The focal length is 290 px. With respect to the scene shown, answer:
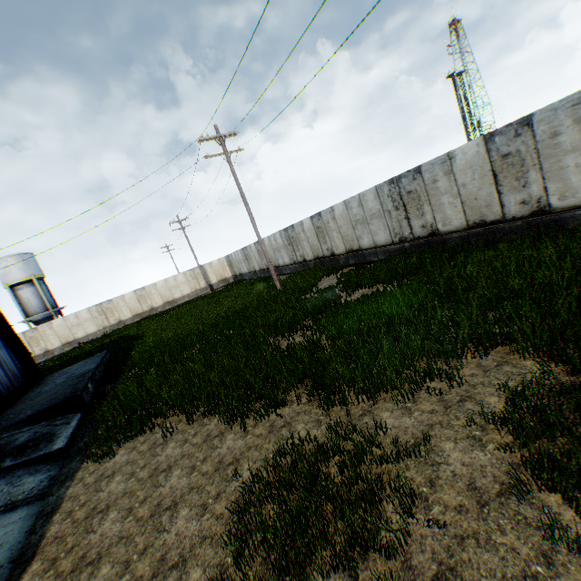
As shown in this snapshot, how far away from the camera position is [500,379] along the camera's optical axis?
4.21 metres

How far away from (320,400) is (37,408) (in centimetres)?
1056

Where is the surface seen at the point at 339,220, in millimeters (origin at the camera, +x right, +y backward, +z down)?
(2869, -16844, -4079)

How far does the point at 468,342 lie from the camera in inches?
197

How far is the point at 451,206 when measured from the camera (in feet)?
36.6

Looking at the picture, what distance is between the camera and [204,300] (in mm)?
27062

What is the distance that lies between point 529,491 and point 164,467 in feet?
17.3

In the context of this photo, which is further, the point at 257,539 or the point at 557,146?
the point at 557,146

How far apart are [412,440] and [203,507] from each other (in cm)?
295

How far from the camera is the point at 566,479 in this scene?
2.44 m

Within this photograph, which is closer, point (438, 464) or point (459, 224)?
point (438, 464)

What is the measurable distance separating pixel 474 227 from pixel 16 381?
2087cm

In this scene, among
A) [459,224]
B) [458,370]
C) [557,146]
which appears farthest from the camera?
[459,224]

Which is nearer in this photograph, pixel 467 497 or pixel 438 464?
pixel 467 497

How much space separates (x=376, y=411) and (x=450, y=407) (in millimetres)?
1048

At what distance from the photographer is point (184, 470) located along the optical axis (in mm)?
4871

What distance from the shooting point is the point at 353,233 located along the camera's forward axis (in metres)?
16.3

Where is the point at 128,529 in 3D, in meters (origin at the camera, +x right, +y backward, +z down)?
(-2.28, -4.08, 3.36)

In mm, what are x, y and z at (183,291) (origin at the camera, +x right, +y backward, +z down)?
(-13724, -37375, 175)

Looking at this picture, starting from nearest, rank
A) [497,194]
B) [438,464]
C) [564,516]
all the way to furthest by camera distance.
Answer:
1. [564,516]
2. [438,464]
3. [497,194]

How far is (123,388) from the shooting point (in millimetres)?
9594

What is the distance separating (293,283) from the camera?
17.2 m

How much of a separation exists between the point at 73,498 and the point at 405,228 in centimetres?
1391
